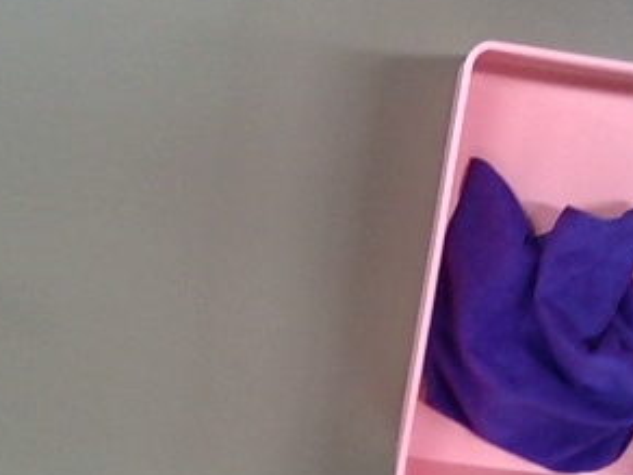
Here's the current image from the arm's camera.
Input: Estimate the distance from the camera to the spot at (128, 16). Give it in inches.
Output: 22.6 in.
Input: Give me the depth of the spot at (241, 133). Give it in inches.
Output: 23.2 in.
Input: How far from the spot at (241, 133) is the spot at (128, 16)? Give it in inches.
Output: 4.2 in.
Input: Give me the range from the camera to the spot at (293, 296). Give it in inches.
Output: 24.3 in.
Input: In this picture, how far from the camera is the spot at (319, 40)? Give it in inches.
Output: 22.5 in.
